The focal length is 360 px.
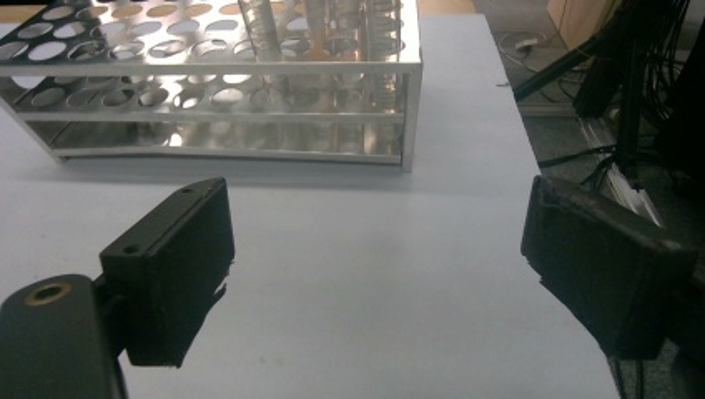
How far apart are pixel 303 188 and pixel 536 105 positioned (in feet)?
4.71

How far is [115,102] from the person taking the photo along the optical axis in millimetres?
208

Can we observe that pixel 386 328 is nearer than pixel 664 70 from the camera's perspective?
Yes

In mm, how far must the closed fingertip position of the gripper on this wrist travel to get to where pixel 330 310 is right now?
75

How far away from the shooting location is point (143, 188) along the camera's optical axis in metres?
0.23

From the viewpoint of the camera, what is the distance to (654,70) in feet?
3.69

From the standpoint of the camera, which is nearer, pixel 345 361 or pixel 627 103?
pixel 345 361

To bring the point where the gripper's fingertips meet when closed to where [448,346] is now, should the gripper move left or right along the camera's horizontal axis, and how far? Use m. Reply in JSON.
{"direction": "right", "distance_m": 0.033}

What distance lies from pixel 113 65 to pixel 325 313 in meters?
0.17

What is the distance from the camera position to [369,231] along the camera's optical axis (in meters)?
0.20

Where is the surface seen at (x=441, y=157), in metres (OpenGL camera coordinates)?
(0.057, 0.027, -0.233)

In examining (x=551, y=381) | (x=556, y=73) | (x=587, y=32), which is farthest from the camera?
(x=587, y=32)

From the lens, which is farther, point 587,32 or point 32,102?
point 587,32

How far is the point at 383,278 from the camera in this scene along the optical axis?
7.02 inches

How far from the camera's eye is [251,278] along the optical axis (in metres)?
0.18

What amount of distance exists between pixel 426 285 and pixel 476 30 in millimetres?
281

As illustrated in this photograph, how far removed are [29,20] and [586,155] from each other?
1.38m

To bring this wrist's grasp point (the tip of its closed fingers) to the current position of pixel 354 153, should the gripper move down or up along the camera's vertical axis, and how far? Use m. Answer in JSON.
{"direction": "up", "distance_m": 0.034}

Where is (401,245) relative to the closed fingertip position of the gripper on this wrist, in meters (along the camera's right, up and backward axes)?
(0.017, -0.018, -0.078)

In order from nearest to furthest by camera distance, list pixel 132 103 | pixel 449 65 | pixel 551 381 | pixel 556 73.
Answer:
pixel 551 381, pixel 132 103, pixel 449 65, pixel 556 73

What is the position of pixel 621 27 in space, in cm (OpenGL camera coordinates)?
(79.9, 51.2, -106.7)

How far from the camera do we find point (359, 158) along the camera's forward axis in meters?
0.22

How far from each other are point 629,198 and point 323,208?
113.4cm

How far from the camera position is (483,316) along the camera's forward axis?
0.535 feet

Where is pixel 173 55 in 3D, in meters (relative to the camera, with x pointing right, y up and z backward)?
(-0.093, 0.075, -0.188)

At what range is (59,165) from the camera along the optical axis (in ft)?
0.81

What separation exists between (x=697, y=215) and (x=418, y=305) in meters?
1.27
